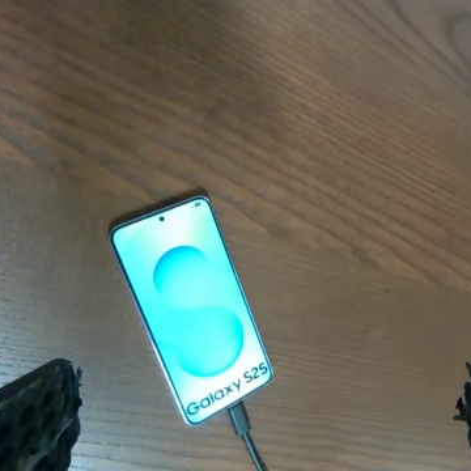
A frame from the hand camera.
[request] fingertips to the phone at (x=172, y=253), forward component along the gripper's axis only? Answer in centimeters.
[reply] 17.4 centimetres
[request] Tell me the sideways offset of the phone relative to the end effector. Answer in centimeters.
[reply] Left: 6.4 centimetres
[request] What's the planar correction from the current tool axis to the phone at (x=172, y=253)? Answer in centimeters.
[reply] Left: 6.4 centimetres and down: 6.0 centimetres
